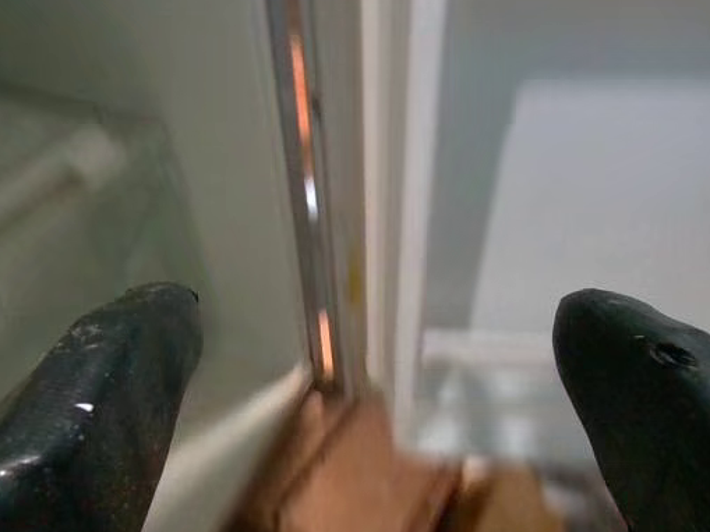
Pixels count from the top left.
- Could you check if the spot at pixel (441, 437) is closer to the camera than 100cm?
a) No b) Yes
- b) Yes
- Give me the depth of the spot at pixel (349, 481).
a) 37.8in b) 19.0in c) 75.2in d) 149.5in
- b) 19.0in
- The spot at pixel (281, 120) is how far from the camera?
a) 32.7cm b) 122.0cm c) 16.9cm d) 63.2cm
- a) 32.7cm
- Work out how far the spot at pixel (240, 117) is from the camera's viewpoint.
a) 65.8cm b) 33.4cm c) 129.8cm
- b) 33.4cm
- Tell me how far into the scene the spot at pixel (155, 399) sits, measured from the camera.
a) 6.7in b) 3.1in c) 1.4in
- b) 3.1in
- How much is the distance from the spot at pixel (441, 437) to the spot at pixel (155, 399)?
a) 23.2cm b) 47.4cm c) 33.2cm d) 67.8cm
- c) 33.2cm
